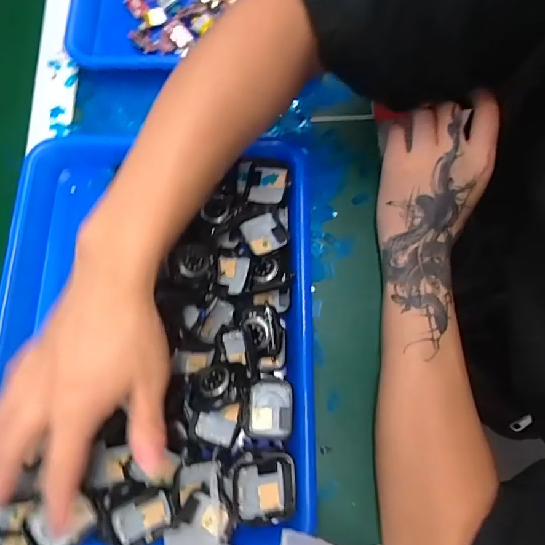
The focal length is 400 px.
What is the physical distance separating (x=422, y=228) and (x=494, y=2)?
0.15m

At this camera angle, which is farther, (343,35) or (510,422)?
(510,422)

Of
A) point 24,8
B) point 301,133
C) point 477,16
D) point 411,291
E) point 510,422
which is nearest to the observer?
point 477,16

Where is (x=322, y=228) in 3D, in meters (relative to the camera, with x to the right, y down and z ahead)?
(0.045, -0.040, 0.368)

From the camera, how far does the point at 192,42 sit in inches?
16.21

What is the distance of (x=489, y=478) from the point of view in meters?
0.24

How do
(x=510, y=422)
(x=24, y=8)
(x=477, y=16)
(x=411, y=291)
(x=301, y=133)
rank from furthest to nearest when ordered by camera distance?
1. (x=24, y=8)
2. (x=510, y=422)
3. (x=301, y=133)
4. (x=411, y=291)
5. (x=477, y=16)

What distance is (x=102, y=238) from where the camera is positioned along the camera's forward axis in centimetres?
25.1

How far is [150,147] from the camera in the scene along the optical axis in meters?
0.26

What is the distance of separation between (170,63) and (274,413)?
33.1 cm

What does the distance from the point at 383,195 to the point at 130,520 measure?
1.006 feet

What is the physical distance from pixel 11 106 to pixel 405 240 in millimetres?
1676

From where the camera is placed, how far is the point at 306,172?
37.8 centimetres

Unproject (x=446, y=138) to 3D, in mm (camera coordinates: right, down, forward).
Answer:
(135, -104, 312)

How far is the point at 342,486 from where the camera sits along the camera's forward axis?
12.31 inches

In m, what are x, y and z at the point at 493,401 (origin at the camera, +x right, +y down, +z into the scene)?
(0.247, 0.145, 0.452)

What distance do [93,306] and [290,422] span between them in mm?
166

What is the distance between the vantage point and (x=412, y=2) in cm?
23.9

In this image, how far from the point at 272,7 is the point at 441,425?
29.3 cm

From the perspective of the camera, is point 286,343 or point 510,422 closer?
point 286,343

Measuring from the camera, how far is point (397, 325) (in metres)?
0.30

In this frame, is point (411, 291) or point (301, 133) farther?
point (301, 133)

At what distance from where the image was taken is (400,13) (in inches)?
9.66
